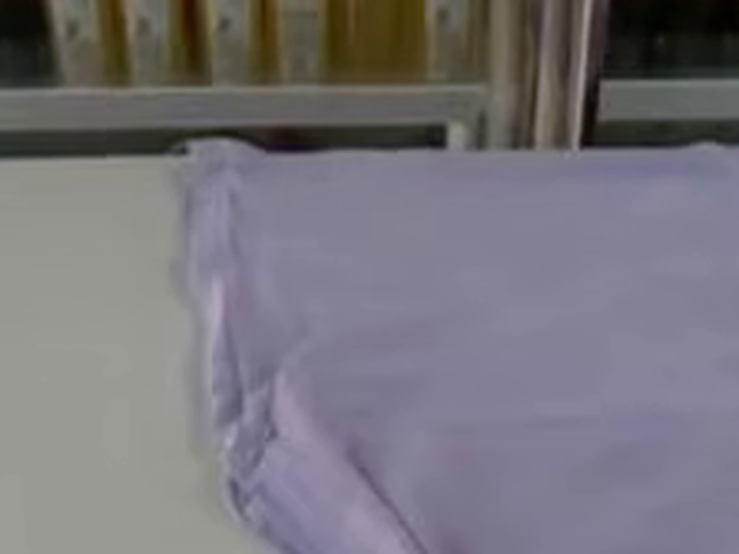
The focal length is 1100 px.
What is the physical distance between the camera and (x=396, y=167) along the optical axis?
584mm

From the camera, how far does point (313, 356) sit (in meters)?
0.374

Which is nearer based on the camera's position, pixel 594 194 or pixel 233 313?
pixel 233 313

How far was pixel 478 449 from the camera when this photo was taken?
322mm

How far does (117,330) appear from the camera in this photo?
0.396 metres

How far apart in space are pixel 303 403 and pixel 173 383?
0.160ft

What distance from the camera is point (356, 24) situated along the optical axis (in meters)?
1.130

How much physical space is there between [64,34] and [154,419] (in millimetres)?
834

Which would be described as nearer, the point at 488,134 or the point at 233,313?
the point at 233,313

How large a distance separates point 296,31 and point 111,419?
828 millimetres

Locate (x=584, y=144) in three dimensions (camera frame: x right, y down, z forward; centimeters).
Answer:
(20.7, -12.5, 107.4)

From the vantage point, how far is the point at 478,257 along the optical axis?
1.539 ft

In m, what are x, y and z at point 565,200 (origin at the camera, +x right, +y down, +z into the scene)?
(0.095, -0.036, 0.542)

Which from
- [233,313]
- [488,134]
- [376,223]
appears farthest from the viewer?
[488,134]

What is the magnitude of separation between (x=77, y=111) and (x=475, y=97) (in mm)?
392

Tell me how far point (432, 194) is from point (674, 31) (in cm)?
71.6

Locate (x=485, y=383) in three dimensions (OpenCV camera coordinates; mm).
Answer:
(38, 36, 361)

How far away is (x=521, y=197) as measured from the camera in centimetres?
54.5

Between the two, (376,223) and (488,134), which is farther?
(488,134)

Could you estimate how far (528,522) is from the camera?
0.941 feet

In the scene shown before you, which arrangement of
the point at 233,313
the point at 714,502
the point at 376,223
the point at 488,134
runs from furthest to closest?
1. the point at 488,134
2. the point at 376,223
3. the point at 233,313
4. the point at 714,502

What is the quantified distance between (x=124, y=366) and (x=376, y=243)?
0.148 metres

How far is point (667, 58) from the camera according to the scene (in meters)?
1.175
